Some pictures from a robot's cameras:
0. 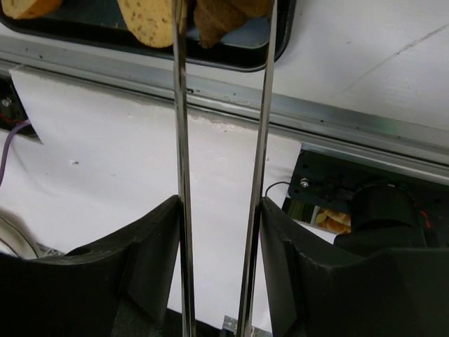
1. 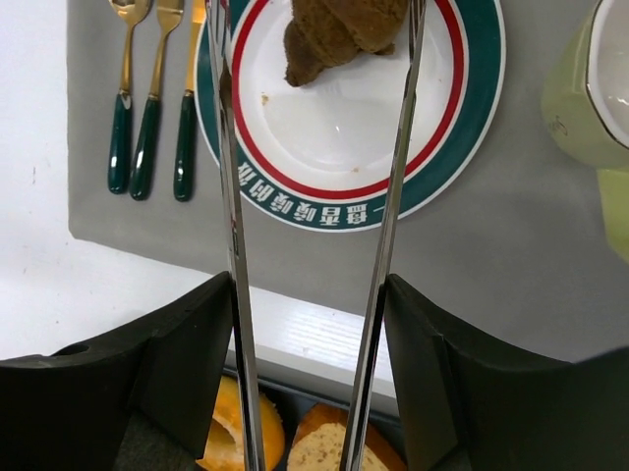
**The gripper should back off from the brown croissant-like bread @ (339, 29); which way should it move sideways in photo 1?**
Left

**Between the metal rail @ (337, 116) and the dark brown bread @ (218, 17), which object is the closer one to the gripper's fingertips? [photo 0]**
The dark brown bread

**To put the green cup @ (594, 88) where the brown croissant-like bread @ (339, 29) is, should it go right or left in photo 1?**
Left

